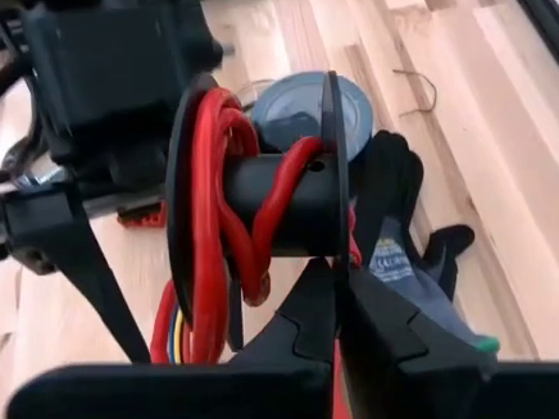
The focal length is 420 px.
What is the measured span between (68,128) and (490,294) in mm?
331

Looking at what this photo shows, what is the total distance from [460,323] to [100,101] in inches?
9.95

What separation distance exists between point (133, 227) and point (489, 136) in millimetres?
363

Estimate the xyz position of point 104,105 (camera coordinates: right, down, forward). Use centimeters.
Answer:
(-6.0, -3.6, 14.4)

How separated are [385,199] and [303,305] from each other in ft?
0.851

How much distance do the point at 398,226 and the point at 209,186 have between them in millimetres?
272

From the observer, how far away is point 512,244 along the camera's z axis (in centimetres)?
35.5

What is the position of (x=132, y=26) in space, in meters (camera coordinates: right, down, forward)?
(-0.049, -0.062, 0.141)

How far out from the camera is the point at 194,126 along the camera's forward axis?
10.4 centimetres

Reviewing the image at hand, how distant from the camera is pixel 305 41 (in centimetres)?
48.9

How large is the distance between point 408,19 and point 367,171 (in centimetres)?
25.8

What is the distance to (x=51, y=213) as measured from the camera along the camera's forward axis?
16.4 centimetres

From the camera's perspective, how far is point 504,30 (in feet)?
1.489

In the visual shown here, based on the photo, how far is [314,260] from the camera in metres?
0.101

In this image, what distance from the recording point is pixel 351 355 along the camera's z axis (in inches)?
3.26

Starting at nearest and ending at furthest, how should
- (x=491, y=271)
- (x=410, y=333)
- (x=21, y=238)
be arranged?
1. (x=410, y=333)
2. (x=21, y=238)
3. (x=491, y=271)

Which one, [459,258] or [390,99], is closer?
[459,258]

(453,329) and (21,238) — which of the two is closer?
(21,238)

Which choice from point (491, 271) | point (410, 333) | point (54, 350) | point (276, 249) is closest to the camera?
point (410, 333)

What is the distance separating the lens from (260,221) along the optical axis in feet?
0.348

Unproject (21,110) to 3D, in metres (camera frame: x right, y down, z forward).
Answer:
(-0.313, -0.120, 0.509)

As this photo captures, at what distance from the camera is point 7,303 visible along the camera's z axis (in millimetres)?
404

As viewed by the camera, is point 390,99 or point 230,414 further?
point 390,99
